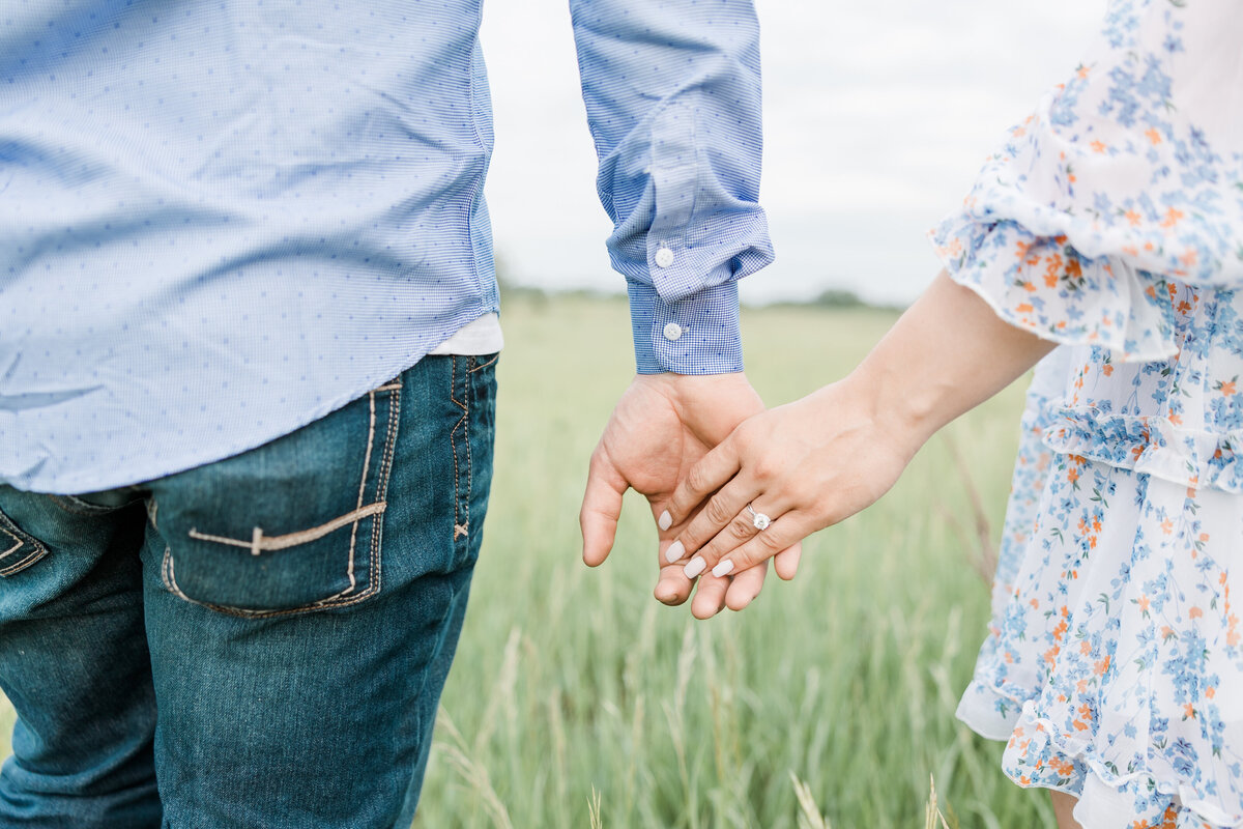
### Judging by depth only, is the shirt cuff nearer to the viewer than the jeans back pocket seen at <286, 516>? Answer yes or no.
No.

### Distance from camera to the spot at pixel <676, 255>: does it exceed 50 cm? Answer yes or no.
Yes.

### So how far is the jeans back pocket seen at <286, 516> from the shirt cuff seen at <686, 331>? Use centimetres. Number only.
38.4

